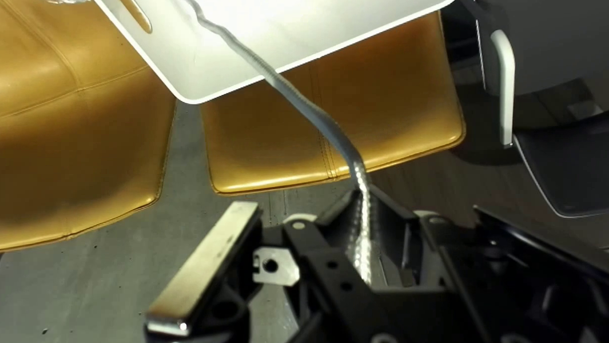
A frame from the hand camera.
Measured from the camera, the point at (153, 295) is 22.5 inches away.
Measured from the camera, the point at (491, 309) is 3.1 inches away.
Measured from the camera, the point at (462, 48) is 57.9 inches away.
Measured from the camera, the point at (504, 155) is 50.4 inches away.
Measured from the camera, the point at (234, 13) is 22.5 inches away.
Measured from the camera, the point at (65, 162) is 23.4 inches away.
